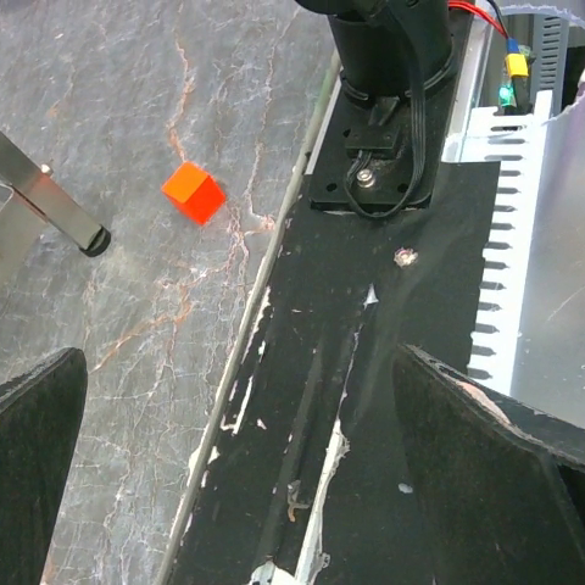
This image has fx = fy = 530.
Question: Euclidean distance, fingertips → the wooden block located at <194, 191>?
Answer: 19.2 centimeters

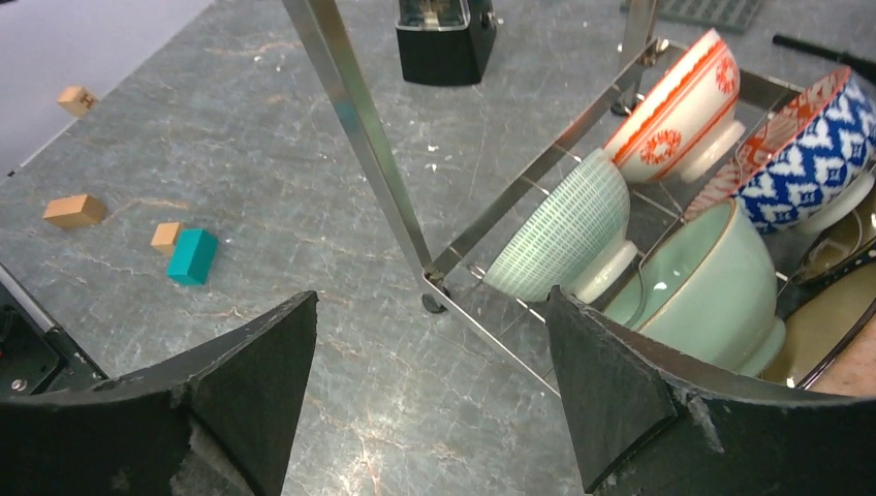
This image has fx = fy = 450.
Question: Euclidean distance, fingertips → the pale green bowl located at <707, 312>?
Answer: 13.1 centimeters

